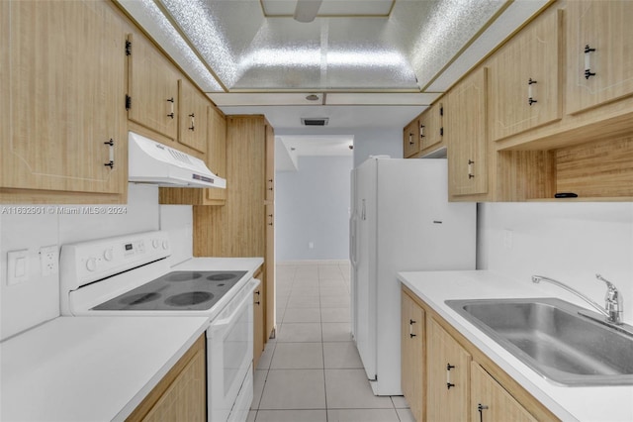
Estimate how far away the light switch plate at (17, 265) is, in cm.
109.5
